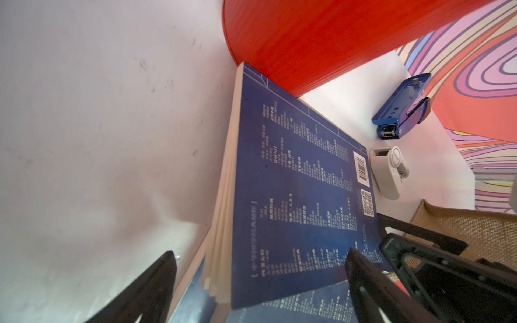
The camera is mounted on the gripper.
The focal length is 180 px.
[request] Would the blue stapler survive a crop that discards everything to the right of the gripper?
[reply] No.
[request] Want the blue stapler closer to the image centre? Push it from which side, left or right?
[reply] Right.
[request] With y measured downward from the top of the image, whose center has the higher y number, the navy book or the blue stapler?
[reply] The navy book.
